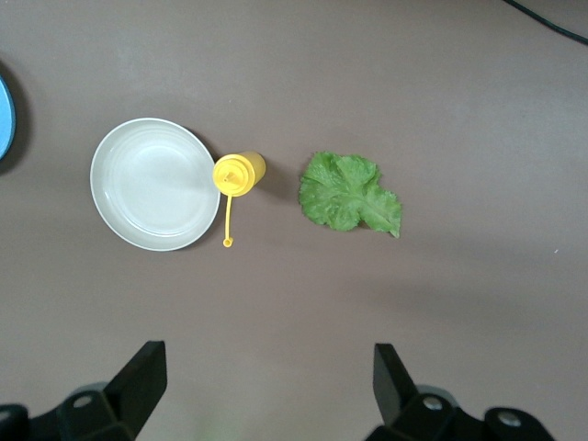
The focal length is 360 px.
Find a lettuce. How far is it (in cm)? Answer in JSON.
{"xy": [348, 192], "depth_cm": 52.3}
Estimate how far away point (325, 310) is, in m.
0.577
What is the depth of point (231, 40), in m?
0.495
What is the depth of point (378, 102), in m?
0.501
